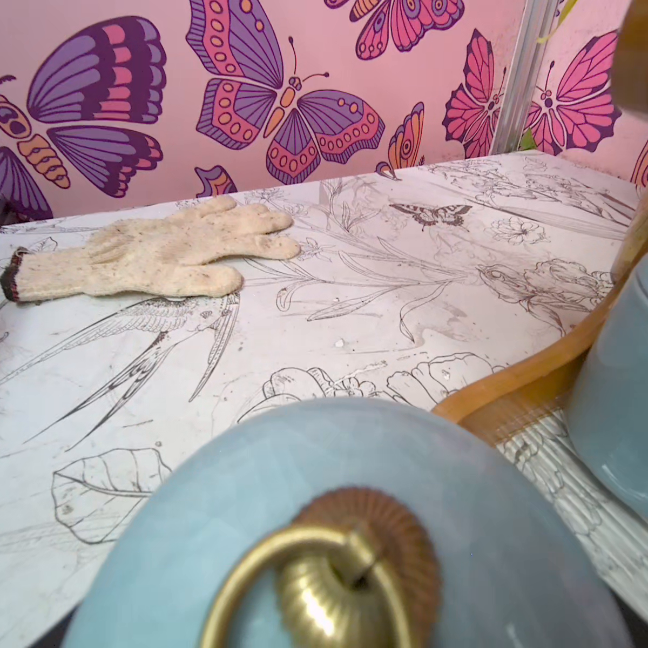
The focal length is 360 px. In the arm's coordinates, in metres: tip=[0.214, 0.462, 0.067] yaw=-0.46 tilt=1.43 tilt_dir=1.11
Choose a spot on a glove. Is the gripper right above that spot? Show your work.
Glove: pixel (152, 258)
Going straight down, the gripper lands at: (345, 616)
Gap right in the picture ~ -0.154 m
Gap up in the picture ~ 0.204 m
Picture right, in the arm's axes = (cos(yaw), sin(yaw)) = (cos(-0.46), sin(-0.46)) = (0.896, -0.444)
Picture up, in the arm's axes = (-sin(yaw), cos(yaw)) = (0.444, 0.896)
Move = gap right * picture right + gap up * picture up = -0.154 * (0.896, -0.444) + 0.204 * (0.444, 0.896) = (-0.047, 0.251) m
Target = tip + move = (0.214, 0.462) + (-0.047, 0.251) = (0.167, 0.713) m
Distance to move = sqrt((-0.047)**2 + 0.251**2) = 0.255 m
Lined up (within 0.02 m)? 0.255 >= 0.02, so no
